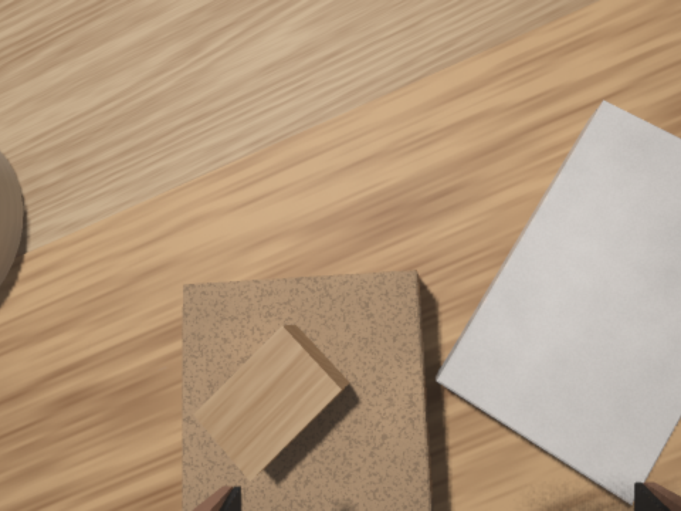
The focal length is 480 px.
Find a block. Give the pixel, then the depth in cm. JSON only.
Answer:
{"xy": [271, 399], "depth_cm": 16.7}

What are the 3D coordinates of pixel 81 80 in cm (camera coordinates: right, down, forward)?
(-13.0, -8.9, 25.6)

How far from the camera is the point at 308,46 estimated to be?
0.235 m

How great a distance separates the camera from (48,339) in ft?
0.789

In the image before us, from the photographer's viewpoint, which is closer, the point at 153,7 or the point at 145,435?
the point at 145,435

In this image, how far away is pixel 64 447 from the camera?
0.232 meters

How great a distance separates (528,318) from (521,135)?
8.4 centimetres

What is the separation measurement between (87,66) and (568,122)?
0.781 feet

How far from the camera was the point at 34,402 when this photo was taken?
23.8 cm

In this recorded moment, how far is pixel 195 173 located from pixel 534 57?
168 mm

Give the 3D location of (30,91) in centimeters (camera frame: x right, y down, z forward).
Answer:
(-15.7, -8.4, 26.1)

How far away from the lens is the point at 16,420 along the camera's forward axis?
0.238m

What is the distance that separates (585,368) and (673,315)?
0.038 m

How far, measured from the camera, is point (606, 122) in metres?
0.182

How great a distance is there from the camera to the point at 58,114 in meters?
0.256

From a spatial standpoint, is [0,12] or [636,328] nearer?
[636,328]

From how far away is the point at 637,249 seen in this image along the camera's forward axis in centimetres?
17.4

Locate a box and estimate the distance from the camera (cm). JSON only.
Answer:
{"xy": [355, 429], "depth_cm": 17.7}
